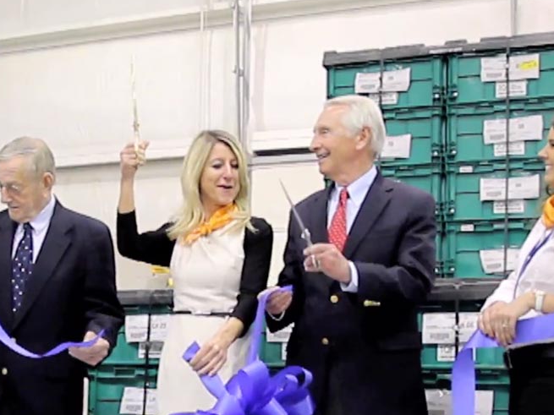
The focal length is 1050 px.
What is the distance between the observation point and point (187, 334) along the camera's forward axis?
3.11m

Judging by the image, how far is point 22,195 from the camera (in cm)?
320

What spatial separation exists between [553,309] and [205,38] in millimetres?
3888

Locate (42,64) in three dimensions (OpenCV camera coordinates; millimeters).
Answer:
(-1474, -900, 6537)

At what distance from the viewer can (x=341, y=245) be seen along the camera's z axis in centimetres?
299

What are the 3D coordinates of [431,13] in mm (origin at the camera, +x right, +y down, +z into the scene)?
(810, -1015, 5543)

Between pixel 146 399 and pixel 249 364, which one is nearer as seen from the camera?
pixel 249 364

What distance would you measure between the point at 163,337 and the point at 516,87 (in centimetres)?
165

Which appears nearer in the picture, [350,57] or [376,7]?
[350,57]

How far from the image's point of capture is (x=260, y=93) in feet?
19.5

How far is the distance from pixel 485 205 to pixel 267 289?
1153 millimetres

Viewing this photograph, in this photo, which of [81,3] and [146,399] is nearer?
[146,399]

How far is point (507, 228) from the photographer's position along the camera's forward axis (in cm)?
382

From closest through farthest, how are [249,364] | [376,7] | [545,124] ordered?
1. [249,364]
2. [545,124]
3. [376,7]

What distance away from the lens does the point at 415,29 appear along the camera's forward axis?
18.3 ft

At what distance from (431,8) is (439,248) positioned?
2.04 metres

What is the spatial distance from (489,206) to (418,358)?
1.10 metres

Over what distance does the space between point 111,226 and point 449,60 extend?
9.38 ft

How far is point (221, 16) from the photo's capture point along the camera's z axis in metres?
6.06

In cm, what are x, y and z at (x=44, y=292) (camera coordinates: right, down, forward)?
(-71, 26, 317)

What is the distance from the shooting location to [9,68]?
21.8 ft

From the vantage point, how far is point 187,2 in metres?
6.20

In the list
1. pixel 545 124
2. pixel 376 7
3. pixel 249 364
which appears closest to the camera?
pixel 249 364
